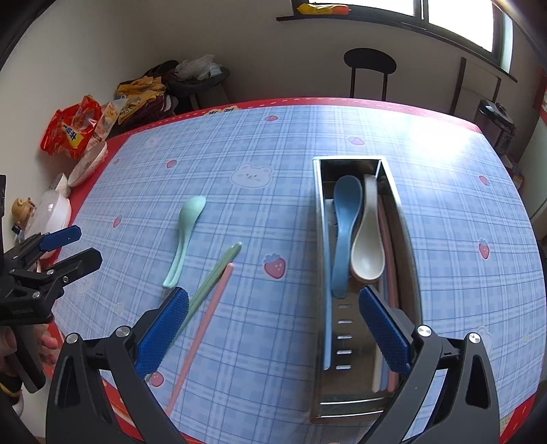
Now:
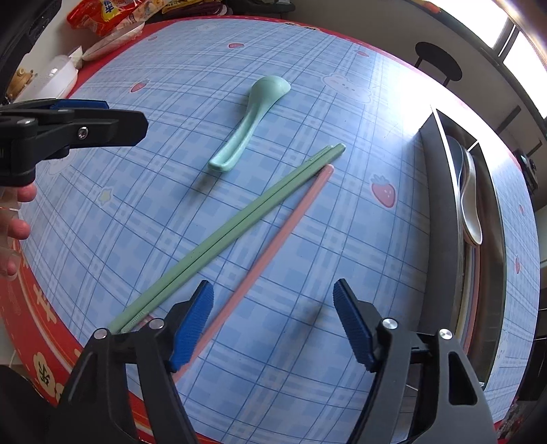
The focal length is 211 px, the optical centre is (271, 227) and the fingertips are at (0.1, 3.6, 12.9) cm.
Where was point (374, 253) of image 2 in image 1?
[269, 315]
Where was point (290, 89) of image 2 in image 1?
[205, 204]
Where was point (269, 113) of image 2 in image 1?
[194, 233]
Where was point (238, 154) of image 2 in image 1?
[177, 273]
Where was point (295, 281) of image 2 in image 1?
[220, 342]
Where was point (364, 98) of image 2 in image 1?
[264, 180]
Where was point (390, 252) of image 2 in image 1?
[282, 311]
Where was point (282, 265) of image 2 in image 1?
[211, 334]
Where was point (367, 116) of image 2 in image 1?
[264, 200]
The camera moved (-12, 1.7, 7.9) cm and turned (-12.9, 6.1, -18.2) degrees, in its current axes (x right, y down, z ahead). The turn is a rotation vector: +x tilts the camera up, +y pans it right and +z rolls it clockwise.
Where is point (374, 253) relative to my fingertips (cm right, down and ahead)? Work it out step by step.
Match in image 1: (269, 315)
Lens distortion: too large to triangulate
Depth ≈ 13.8 cm
Right of the camera ≈ 7.4 cm
Down from the camera ≈ 1.9 cm
Offset = (right, down, depth) - fingertips = (7.4, 1.9, 13.8) - (0.1, 3.6, 12.9) = (7.3, -1.7, 0.9) cm
Between the fingers? no
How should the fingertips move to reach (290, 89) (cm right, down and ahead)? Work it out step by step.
Match in image 1: (205, 204)
Lens distortion: large, but it mostly cancels out here
Corrected for the turn = (205, 204) rotated by (12.9, -6.1, 18.2) degrees = (194, 127)
Disparity in x = 194 - 290 = -96 px
Pixels from centre = 194 - 271 = -77 px
Depth = (focal length × move right - pixels from centre × move ahead) / disparity = (211 × (-12) - (-77) × 7.9) / (-96) = (-2532 - (-608.3)) / (-96) = -1923.7 / (-96) = 20.0 cm
Right of the camera ≈ 2.1 cm
Down from the camera ≈ -15.5 cm
Offset = (right, down, depth) - fingertips = (2.1, -15.5, 20.0) - (0.1, 3.6, 12.9) = (2.0, -19.1, 7.1) cm
Between the fingers? no
